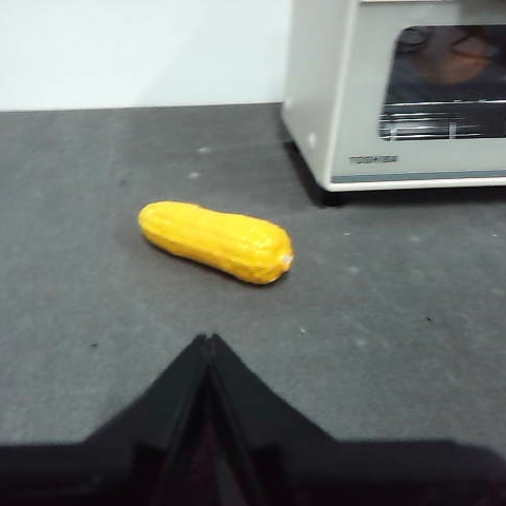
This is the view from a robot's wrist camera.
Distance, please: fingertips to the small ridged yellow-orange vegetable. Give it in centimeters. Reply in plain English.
The small ridged yellow-orange vegetable sits 21.4 cm from the gripper's fingertips.
